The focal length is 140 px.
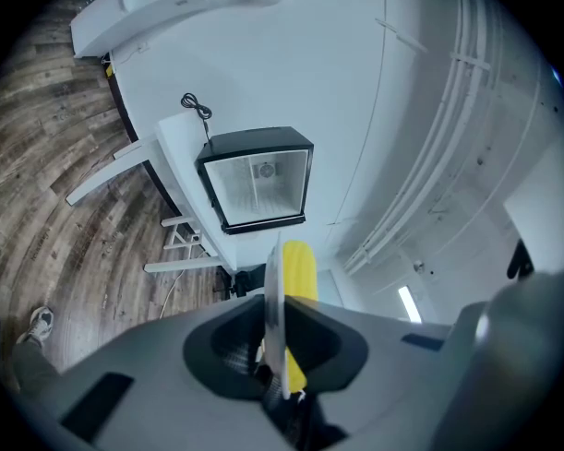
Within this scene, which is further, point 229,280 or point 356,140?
point 229,280

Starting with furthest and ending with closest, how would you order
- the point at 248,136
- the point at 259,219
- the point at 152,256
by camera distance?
the point at 152,256 > the point at 259,219 > the point at 248,136

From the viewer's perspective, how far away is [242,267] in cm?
267.9

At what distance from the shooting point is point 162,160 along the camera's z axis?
0.317 meters

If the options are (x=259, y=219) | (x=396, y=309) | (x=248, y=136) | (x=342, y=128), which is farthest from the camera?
(x=396, y=309)

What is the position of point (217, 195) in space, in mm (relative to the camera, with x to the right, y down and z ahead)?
(-288, -138, 579)

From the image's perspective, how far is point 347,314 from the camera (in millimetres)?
66

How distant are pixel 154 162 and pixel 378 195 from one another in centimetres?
274.2

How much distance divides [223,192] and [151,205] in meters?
0.864

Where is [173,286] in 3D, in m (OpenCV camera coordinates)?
(-1.011, 0.567, 1.021)

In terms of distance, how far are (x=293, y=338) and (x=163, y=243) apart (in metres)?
1.447

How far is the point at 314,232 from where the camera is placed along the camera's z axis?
2294 mm

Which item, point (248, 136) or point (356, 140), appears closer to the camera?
point (248, 136)

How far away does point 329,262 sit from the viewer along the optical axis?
3.272m

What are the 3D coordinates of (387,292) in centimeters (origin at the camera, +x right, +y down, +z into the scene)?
(234.4, 147.7, 248.5)

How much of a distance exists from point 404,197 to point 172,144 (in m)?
2.163

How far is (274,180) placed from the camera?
2.699 ft

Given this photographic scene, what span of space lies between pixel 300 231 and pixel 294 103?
5.474 ft

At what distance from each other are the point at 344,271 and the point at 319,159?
2.764 meters

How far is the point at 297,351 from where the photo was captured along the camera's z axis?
0.077 metres

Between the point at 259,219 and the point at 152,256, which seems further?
the point at 152,256

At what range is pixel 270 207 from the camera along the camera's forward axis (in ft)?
2.657

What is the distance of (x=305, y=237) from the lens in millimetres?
2350
